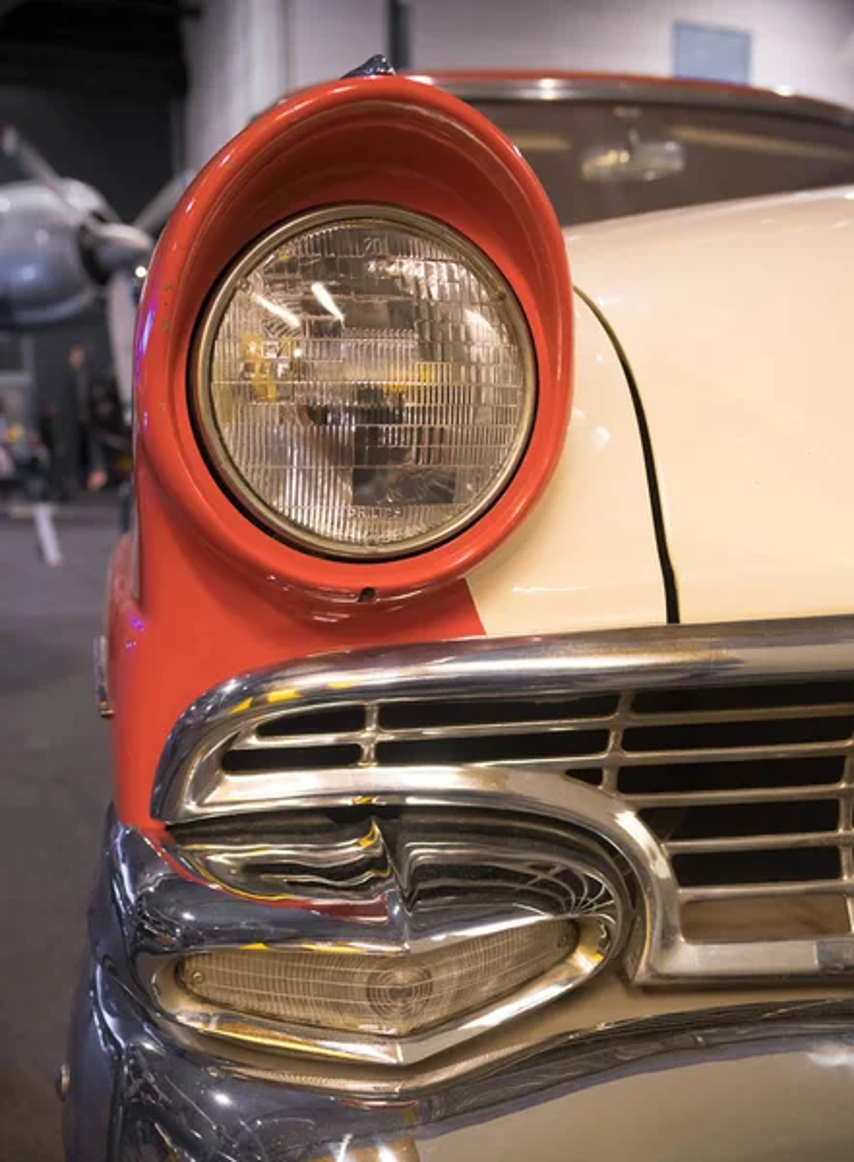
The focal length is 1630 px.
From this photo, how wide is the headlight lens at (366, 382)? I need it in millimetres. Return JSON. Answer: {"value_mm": 178}
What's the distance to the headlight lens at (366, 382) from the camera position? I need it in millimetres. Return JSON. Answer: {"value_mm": 824}
